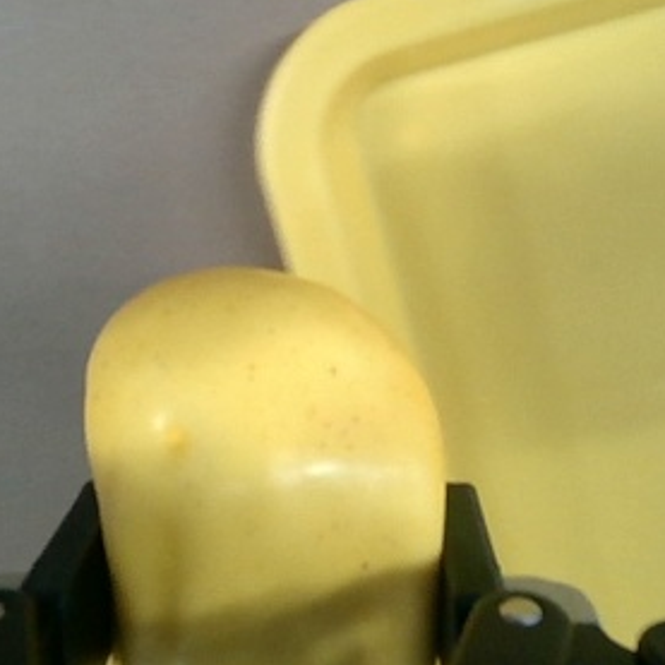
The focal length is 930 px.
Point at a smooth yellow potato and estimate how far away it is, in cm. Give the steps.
Location: (265, 442)
Edges: (104, 526), (440, 526)
Apparent span = 440 - 104 = 336 px
Physical span ~ 4.6 cm
Depth = focal length * physical span / apparent span = 930 * 4.6 / 336 = 12.7 cm
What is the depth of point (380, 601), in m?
0.124
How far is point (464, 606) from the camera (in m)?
0.123
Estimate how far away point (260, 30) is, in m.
0.252
